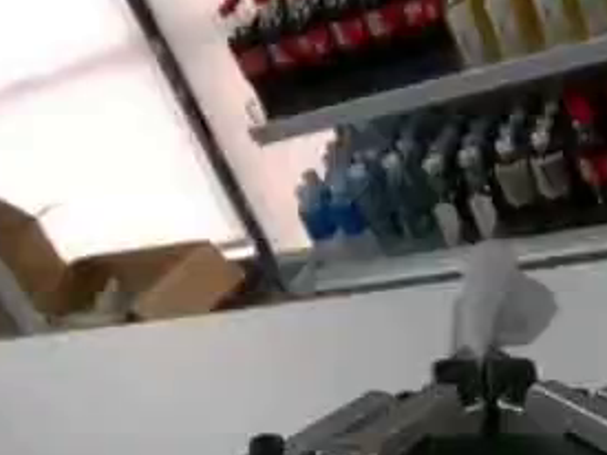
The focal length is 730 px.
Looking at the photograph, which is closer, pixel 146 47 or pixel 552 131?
pixel 552 131

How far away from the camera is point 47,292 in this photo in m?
2.85

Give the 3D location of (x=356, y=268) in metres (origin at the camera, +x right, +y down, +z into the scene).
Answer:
(0.110, 0.082, 1.487)

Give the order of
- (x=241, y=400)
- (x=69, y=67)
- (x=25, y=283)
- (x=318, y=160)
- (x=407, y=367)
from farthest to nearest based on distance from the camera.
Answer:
(x=25, y=283) → (x=69, y=67) → (x=318, y=160) → (x=241, y=400) → (x=407, y=367)

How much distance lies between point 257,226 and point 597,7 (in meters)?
1.53

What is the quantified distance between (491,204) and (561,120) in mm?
198

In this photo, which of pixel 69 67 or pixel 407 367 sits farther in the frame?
pixel 69 67

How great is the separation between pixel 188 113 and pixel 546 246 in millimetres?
1356

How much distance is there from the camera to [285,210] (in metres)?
2.37

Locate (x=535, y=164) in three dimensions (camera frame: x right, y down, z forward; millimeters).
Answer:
(395, -108, 1205)

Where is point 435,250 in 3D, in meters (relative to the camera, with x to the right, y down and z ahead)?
(0.257, 0.045, 1.403)

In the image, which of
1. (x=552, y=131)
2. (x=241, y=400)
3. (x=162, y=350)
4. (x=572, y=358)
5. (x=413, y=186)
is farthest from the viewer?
(x=413, y=186)

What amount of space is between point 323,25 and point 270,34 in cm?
11.1

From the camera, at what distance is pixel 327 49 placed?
51.81 inches

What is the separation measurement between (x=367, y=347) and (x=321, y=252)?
3.502 ft

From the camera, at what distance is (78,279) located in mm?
2919

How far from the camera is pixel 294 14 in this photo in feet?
4.34

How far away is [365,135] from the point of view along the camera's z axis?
1581 mm

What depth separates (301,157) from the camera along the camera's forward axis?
222.0 centimetres

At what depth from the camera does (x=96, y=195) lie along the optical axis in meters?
2.76

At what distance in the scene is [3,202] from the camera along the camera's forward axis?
294.6cm

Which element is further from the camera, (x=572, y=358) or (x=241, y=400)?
(x=241, y=400)

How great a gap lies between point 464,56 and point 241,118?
3.731ft
